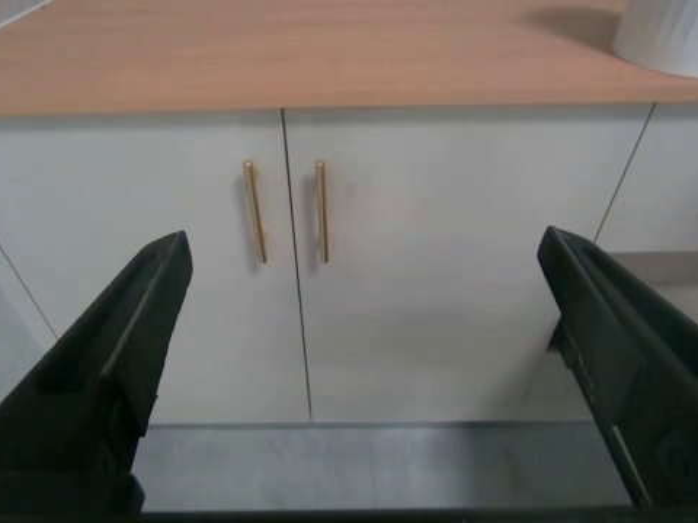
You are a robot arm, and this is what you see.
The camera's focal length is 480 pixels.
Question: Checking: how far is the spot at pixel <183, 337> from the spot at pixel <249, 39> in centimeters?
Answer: 40 cm

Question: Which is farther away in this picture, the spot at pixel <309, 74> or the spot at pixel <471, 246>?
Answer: the spot at pixel <471, 246>

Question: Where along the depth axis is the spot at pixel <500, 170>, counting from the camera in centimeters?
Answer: 50 cm

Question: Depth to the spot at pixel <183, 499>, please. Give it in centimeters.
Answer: 86 cm

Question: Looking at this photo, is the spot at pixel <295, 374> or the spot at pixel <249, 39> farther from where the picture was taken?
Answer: the spot at pixel <295, 374>

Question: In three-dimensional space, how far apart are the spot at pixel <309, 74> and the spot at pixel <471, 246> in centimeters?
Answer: 27 cm

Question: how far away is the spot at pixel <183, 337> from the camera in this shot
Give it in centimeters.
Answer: 67 cm

